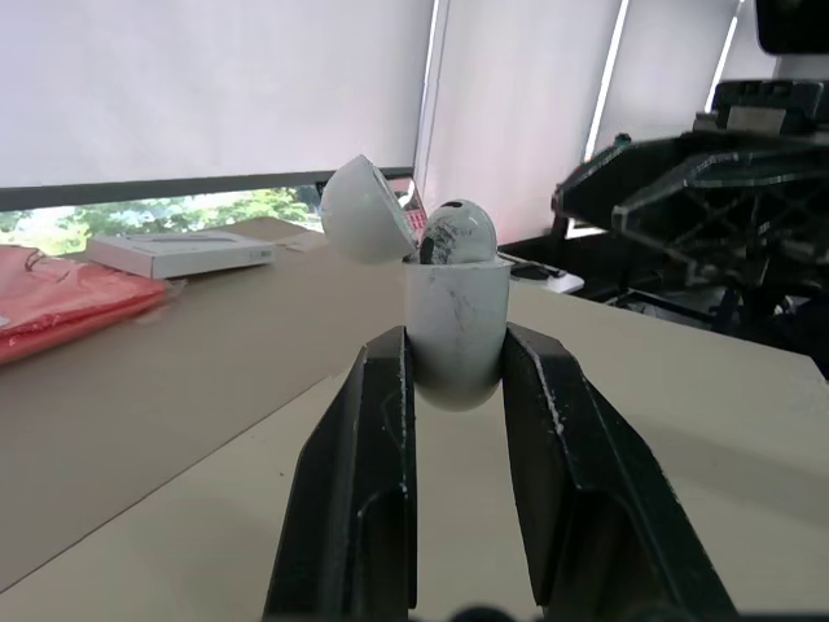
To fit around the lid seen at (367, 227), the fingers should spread 1.5 centimeters.
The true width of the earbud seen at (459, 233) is 1.3 centimeters.
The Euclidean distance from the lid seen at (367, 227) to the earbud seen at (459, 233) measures 1.7 centimeters.
